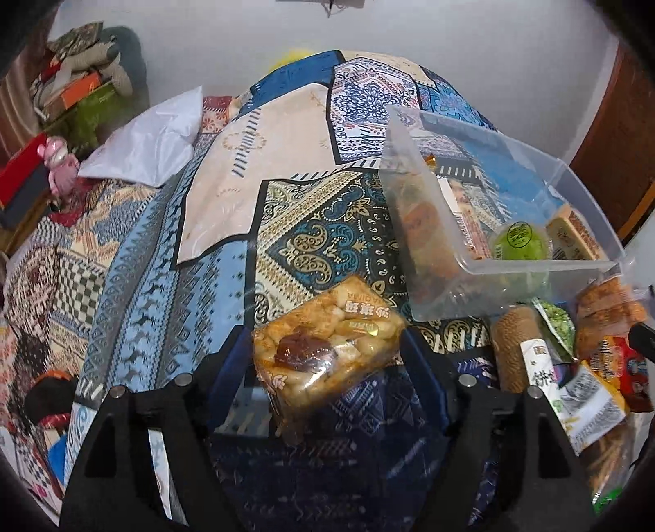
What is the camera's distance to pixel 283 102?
0.972 ft

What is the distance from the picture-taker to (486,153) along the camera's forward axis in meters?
0.204

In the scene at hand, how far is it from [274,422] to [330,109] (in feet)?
1.254

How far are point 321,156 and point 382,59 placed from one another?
1.196 feet

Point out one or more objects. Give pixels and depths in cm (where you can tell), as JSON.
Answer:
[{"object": "clear plastic bin", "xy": [532, 268]}, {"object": "green jelly cup", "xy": [520, 241], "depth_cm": 14.4}, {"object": "clear-wrapped sachima rice cake", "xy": [327, 348]}, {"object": "white bag", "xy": [151, 143], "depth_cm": 49.5}, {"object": "wooden door", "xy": [614, 143]}]

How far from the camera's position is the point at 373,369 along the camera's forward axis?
11.8cm

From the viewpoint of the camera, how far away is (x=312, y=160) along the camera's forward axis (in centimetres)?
25.7

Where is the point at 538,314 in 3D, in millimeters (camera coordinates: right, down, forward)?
(140, 33, 122)

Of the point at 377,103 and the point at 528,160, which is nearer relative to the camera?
the point at 528,160

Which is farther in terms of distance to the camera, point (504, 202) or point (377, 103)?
point (377, 103)

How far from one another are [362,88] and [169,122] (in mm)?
542

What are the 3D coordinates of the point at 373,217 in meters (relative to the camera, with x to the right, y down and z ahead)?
(0.036, -0.038, 0.196)

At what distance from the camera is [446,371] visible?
0.078 metres

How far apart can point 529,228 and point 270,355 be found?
0.627ft

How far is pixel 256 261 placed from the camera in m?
0.168

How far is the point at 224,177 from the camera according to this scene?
222mm

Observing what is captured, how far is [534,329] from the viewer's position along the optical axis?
0.110 meters

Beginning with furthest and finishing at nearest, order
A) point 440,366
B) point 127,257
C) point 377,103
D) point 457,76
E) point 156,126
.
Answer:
point 457,76 > point 156,126 > point 377,103 > point 127,257 > point 440,366
